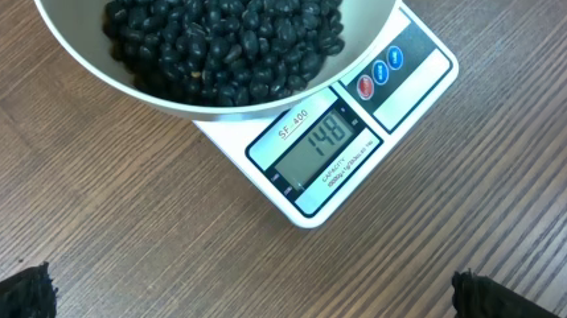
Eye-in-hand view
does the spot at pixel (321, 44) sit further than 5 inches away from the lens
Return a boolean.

true

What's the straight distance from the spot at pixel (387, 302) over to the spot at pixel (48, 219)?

8.2 inches

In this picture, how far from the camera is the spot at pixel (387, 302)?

10.4 inches

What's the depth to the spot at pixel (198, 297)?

9.9 inches

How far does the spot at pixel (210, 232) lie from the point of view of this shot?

10.2 inches

